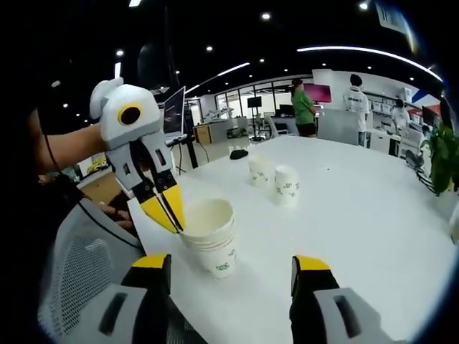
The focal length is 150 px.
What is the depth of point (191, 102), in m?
5.170
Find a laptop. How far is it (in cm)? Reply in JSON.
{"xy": [174, 105], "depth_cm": 68.0}
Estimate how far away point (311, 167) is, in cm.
52.6
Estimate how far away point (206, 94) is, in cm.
518.9
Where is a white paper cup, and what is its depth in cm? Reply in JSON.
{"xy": [285, 175], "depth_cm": 31.6}
